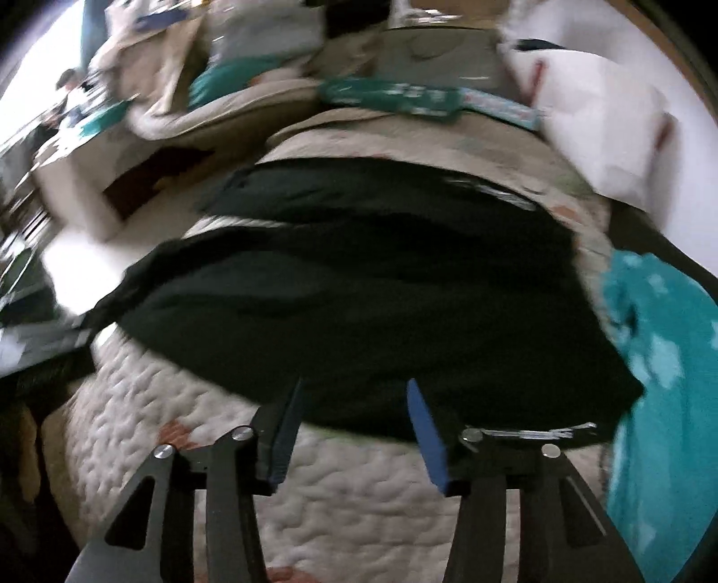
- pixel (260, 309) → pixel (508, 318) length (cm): 21.3
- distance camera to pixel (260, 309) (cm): 21.1
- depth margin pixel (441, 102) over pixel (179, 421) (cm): 30.4
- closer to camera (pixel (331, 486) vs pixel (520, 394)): pixel (331, 486)
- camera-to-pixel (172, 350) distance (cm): 18.4
